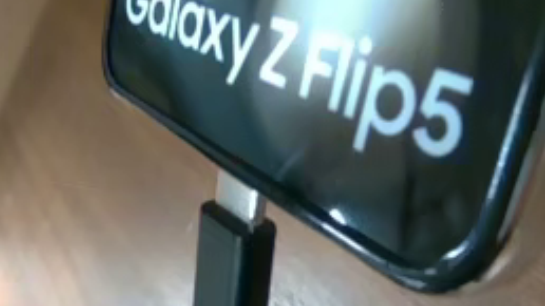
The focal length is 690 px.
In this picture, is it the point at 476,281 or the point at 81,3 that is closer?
the point at 476,281

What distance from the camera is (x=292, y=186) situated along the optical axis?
73 millimetres

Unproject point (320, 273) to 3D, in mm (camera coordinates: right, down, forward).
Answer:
(26, 66, 380)

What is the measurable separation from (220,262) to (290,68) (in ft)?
0.103

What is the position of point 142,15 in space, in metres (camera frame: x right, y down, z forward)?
(-0.018, -0.019, 0.096)

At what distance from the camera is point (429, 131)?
0.059 metres

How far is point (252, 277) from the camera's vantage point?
3.55 inches

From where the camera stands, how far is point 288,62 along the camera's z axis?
0.239ft

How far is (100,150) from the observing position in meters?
0.613

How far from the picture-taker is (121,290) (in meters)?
0.524

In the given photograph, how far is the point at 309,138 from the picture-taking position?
0.070 m

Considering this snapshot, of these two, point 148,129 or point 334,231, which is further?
point 148,129

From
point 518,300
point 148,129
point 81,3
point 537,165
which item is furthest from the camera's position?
point 81,3

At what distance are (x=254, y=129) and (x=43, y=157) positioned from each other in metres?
0.673

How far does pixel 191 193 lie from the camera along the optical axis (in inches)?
19.28

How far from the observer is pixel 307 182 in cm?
7.1

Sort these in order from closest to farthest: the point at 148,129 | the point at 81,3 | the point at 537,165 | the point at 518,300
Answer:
the point at 537,165 < the point at 518,300 < the point at 148,129 < the point at 81,3

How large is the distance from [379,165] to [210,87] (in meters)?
0.028

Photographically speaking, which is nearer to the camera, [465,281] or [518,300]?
[465,281]

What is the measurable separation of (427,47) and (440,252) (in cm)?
1.7

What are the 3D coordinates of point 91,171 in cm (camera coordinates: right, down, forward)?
(-16.5, 1.7, 61.5)

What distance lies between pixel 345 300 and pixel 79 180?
34.8cm

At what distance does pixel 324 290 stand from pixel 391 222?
1.049 ft
